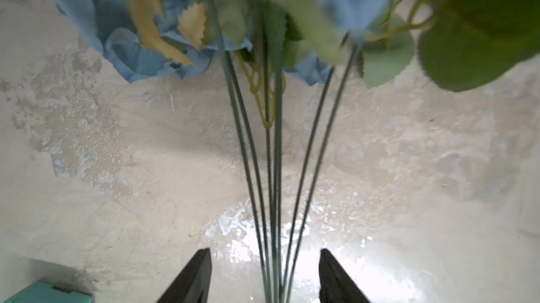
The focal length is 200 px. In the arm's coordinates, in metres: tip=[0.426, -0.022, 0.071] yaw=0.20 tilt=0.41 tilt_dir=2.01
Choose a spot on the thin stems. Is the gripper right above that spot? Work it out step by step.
Thin stems: at (275, 191)
Where the gripper would land: (268, 215)
Gap right in the image ≈ 0.006 m
Gap up in the image ≈ 0.017 m
Image right, in the arm's axes = (cos(yaw), sin(yaw)) = (cos(0.20), sin(0.20)) = (0.980, 0.199)
Image up, in the arm's axes = (-sin(yaw), cos(yaw)) = (-0.199, 0.980)
Move = gap right × image right + gap up × image up = 0.006 × (0.980, 0.199) + 0.017 × (-0.199, 0.980) = (0.002, 0.018) m
Target = tip + move = (0.426, -0.022) + (0.002, 0.018) = (0.428, -0.004) m
Length of the move = √(0.002² + 0.018²) = 0.018 m
Lined up (within 0.02 m)? 0.018 < 0.02, so yes
